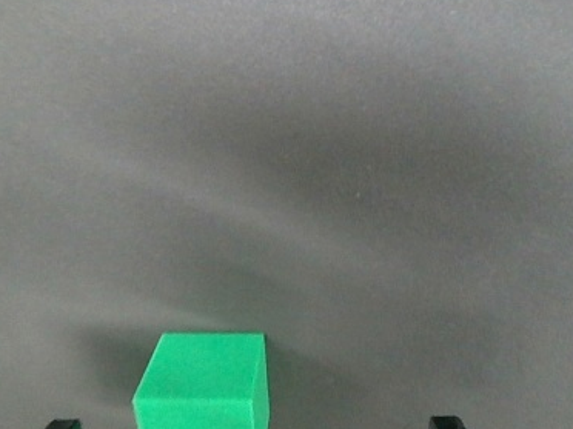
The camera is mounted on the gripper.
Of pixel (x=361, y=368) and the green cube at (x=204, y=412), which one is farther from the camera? pixel (x=361, y=368)
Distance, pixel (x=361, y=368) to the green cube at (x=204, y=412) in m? 0.056
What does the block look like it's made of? It looks like soft foam or a similar matte material, though it's hard to be certain.
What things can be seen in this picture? A green block, a grey surface and two dark gripper tips
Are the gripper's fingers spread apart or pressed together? Spread apart
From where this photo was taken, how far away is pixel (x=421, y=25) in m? 0.158
